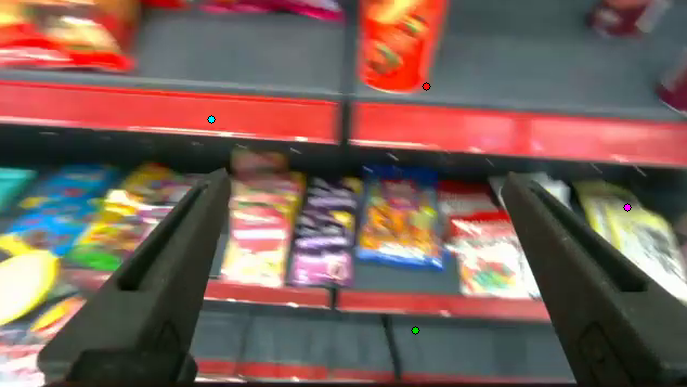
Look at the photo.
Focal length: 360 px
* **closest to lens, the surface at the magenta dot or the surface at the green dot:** The surface at the magenta dot
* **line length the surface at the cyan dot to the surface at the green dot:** 86.9 cm
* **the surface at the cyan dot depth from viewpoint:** 33.2 cm
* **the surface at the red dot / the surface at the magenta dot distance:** 70.8 cm
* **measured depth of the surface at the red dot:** 33.7 cm
